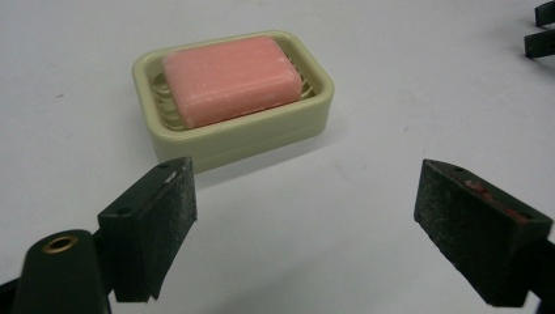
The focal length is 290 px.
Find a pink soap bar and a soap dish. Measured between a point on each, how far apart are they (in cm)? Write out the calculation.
Pink soap bar: pixel (233, 79), depth ≈ 16.6 cm
Soap dish: pixel (228, 140), depth ≈ 16.9 cm
Gap across the image ≈ 3.6 cm
Depth gap = 16.9 - 16.6 = 0.3 cm
Distance = √(gap across the image² + depth gap²) = √(3.6² + 0.3²) = 3.6 cm
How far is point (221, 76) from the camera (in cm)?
16.6
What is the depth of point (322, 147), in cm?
20.1
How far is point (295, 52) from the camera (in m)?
0.213
